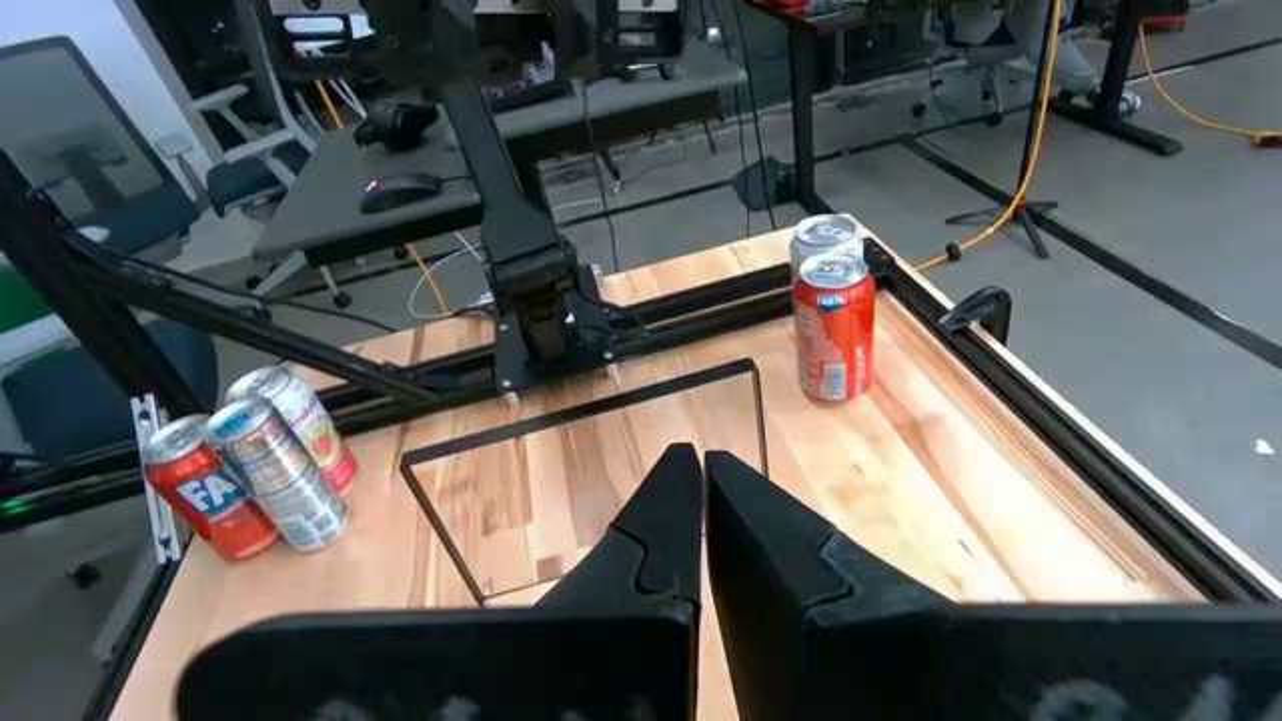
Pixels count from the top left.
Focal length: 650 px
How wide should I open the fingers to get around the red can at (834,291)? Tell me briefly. I'd say 6.2 centimeters.
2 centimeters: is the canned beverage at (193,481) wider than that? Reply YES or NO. YES
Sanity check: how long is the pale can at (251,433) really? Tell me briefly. Maybe 14.2 centimeters.
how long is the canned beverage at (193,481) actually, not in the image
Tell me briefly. 12.7 centimeters.
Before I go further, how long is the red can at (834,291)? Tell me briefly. About 12.7 centimeters.
